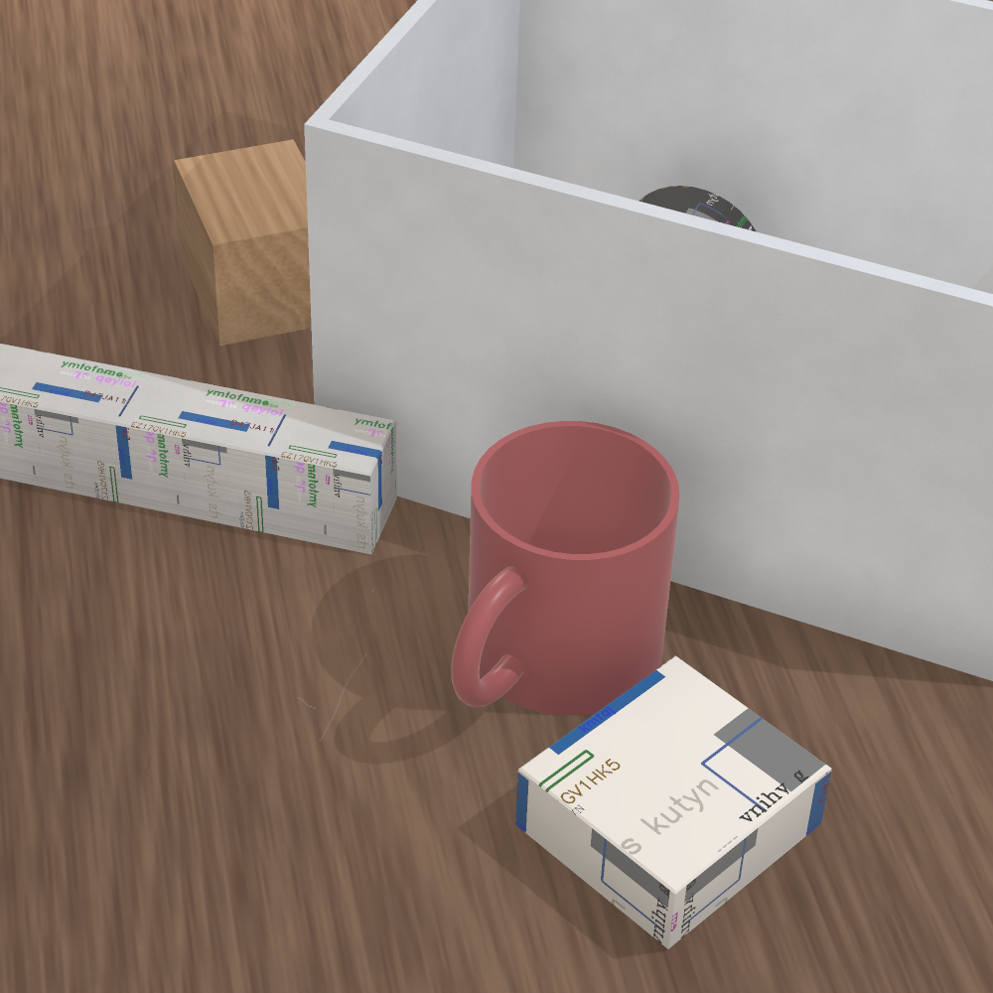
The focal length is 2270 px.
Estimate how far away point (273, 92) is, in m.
1.166
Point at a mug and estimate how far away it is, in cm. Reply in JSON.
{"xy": [565, 602], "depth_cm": 81.1}
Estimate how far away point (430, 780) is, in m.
0.825
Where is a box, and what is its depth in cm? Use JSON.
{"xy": [671, 799], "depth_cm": 78.0}
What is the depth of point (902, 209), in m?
0.986
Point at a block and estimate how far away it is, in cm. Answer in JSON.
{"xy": [247, 238], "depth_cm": 97.7}
